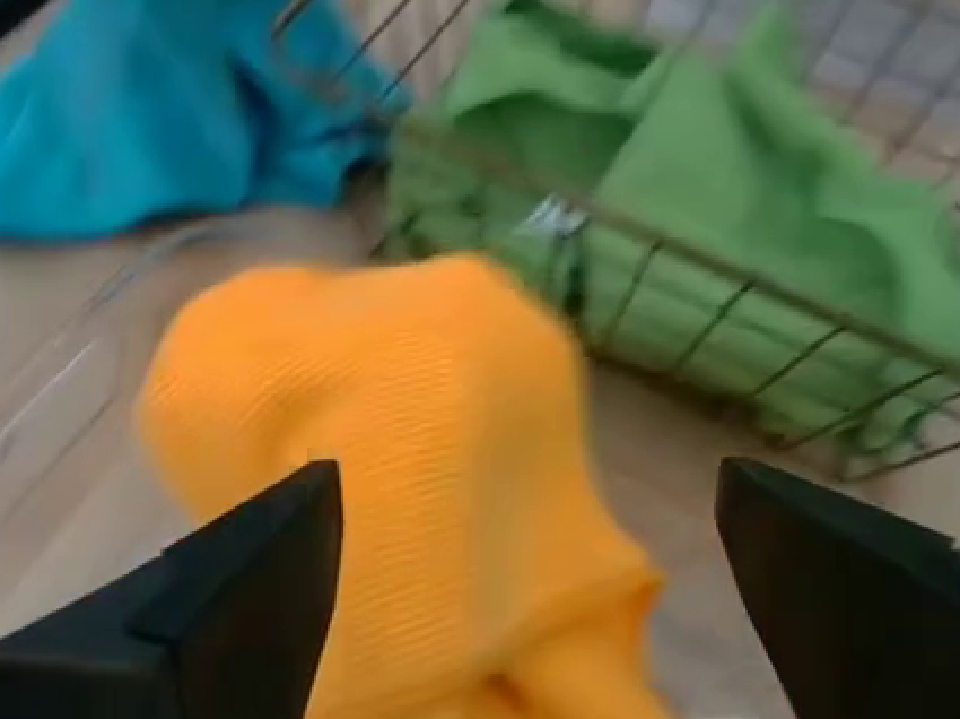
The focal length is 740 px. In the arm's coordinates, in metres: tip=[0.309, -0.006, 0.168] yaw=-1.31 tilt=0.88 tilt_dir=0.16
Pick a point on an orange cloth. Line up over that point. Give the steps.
Orange cloth: pixel (387, 437)
Spot straight below the gripper: (465, 610)
Error right in the picture ≈ -0.020 m
Error up in the picture ≈ 0.036 m
Picture right, in the arm's axes = (cos(yaw), sin(yaw)) = (cos(-1.31), sin(-1.31)) = (0.258, -0.966)
Picture up, in the arm's axes = (-sin(yaw), cos(yaw)) = (0.966, 0.258)
Move = error right * picture right + error up * picture up = -0.020 * (0.258, -0.966) + 0.036 * (0.966, 0.258) = (0.030, 0.029) m
Goal = tip + move = (0.309, -0.006) + (0.030, 0.029) = (0.339, 0.023) m
Distance to move = sqrt(0.030^2 + 0.029^2) = 0.042 m
Already lined up (within 0.02 m)? 0.042 >= 0.02, so no
